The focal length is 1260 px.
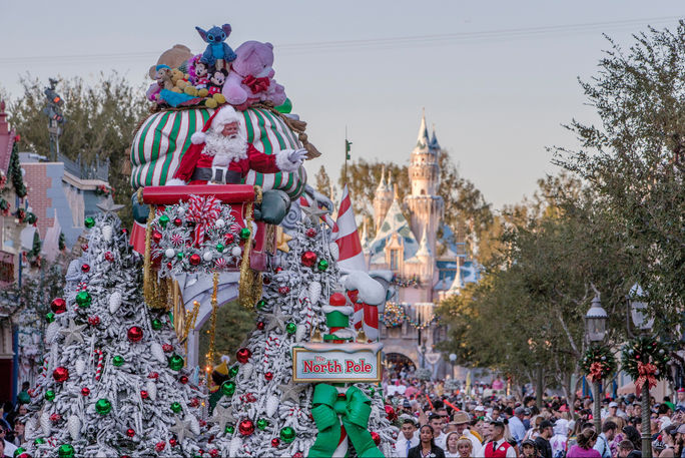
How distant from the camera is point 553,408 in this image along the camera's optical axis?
25.2 meters

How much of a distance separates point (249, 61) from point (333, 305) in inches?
109

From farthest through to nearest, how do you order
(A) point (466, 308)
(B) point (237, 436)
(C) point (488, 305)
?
(A) point (466, 308) → (C) point (488, 305) → (B) point (237, 436)

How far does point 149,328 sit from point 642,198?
8569 mm

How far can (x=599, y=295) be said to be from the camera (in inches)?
1059

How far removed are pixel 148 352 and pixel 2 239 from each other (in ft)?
67.5

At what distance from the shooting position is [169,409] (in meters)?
12.7

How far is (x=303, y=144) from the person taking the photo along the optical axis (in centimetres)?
1483

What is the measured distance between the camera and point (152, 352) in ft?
42.0

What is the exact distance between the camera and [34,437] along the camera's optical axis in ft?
41.2

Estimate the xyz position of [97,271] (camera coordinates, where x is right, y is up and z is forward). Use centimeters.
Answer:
(-248, -43, 1277)

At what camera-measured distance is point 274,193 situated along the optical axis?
13.1 m

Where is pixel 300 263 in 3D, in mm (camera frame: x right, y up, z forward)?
(-421, -345, 12789)

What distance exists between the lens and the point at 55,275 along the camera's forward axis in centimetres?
3025

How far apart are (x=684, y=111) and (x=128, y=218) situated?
21975mm

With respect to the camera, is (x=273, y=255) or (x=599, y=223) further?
(x=599, y=223)

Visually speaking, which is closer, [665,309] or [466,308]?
[665,309]

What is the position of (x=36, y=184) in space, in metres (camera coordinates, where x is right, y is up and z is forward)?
(-9.53, 1.37, 39.31)

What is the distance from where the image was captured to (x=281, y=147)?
1343 centimetres

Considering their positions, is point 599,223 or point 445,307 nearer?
point 599,223

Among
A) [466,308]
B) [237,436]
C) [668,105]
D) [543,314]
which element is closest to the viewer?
[237,436]

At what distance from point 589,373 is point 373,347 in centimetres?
1047

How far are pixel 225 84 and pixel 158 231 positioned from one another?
1829 millimetres
